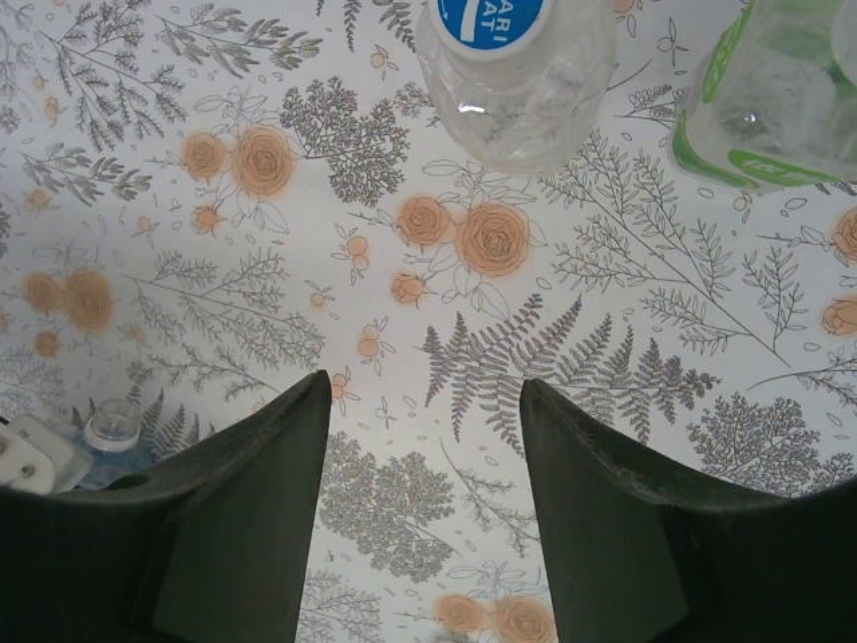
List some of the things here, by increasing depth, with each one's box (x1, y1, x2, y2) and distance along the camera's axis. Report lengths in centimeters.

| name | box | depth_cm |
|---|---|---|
| clear plastic bottle | [671, 0, 857, 193] | 15.7 |
| small clear bottle | [75, 399, 153, 490] | 36.6 |

